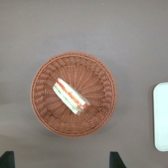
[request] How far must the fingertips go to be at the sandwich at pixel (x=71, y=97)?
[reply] 342mm.
